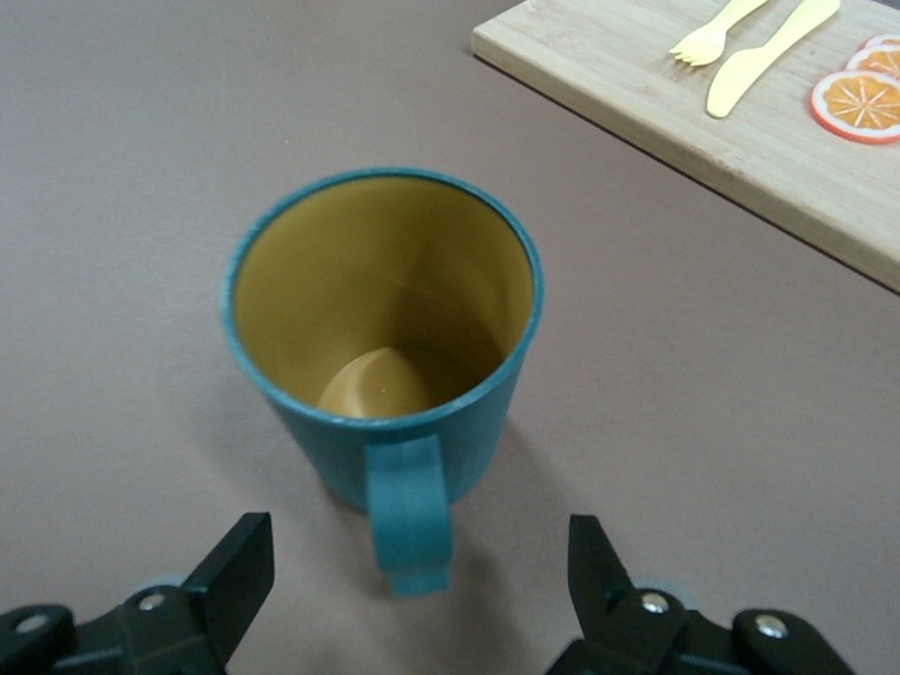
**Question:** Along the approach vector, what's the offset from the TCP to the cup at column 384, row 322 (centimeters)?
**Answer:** 6.4 cm

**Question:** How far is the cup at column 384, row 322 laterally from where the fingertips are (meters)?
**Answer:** 0.018 m left

